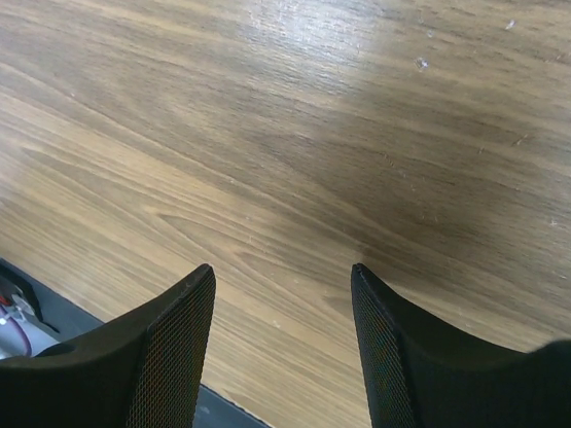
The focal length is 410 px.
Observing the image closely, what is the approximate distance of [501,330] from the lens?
0.136 meters

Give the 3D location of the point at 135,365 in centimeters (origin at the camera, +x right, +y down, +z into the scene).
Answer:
(-2.9, 2.9, 7.8)

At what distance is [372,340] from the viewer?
0.344 feet

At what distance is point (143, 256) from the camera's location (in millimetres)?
236

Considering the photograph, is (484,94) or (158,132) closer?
(484,94)

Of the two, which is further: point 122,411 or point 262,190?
point 262,190

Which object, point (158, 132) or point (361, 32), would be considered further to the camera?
point (158, 132)

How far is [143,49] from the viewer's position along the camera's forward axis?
139mm

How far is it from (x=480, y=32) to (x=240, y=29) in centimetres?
6.4

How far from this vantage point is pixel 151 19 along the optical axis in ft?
0.425

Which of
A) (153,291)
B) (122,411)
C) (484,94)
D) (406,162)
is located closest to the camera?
(122,411)

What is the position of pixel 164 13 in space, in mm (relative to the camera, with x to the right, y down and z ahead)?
(-38, -62, 126)

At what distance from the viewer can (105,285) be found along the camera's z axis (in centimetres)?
29.4

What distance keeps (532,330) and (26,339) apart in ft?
2.006

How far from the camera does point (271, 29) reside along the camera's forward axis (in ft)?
0.365

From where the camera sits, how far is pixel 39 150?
220 millimetres

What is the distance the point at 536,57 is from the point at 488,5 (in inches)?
0.60

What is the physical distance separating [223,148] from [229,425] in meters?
0.292

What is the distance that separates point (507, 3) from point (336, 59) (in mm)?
41

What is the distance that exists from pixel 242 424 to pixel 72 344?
29.8 cm

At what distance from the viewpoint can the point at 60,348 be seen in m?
0.077

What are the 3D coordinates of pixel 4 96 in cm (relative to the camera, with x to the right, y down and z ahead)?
(-13.9, -5.8, 20.3)

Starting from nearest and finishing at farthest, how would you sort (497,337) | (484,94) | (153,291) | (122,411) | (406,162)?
(122,411) < (484,94) < (406,162) < (497,337) < (153,291)
